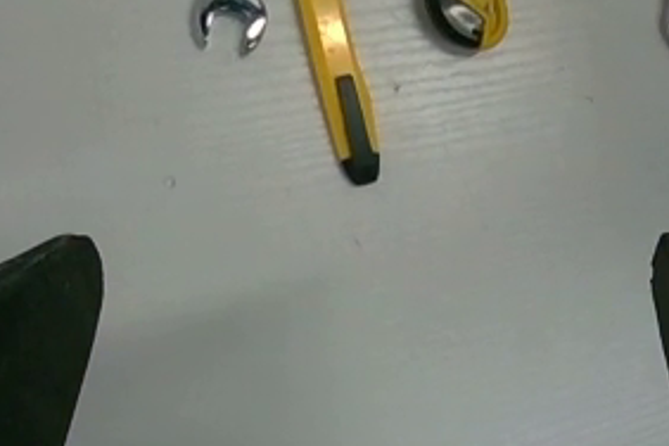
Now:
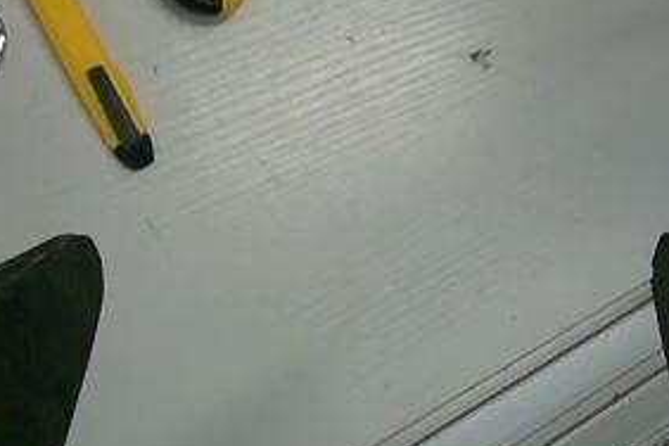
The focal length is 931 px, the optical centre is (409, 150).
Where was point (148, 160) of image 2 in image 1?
[371, 178]
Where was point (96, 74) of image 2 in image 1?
[343, 82]
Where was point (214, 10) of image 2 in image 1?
[472, 44]
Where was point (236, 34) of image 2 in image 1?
[483, 70]
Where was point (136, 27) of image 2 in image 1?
[390, 41]
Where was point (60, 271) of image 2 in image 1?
on the gripper
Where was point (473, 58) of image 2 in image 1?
out of view
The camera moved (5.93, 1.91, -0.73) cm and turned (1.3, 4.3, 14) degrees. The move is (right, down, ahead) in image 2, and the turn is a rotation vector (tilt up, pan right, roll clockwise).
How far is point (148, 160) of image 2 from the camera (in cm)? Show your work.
Match in image 1: (371, 178)
Lens distortion: small
Without the rotation = (371, 178) rotated by (-1.3, -4.3, -14) degrees = (312, 216)
Disparity in x = 312 - 148 = 164 px
Pixels from centre = 312 - 409 = -97 px
Depth = (focal length * move right - pixels from centre * move ahead) / disparity = (931 * 5.93 - (-97) * (-0.73)) / 164 = (5520.83 - 70.81) / 164 = 5450.02 / 164 = 33.2 cm
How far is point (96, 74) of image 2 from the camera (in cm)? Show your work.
Match in image 1: (343, 82)
Lens distortion: small
Without the rotation = (343, 82) rotated by (-1.3, -4.3, -14) degrees = (261, 129)
Disparity in x = 261 - 96 = 165 px
Pixels from centre = 261 - 409 = -148 px
Depth = (focal length * move right - pixels from centre * move ahead) / disparity = (931 * 5.93 - (-148) * (-0.73)) / 165 = (5520.83 - 108.04) / 165 = 5412.79 / 165 = 32.8 cm
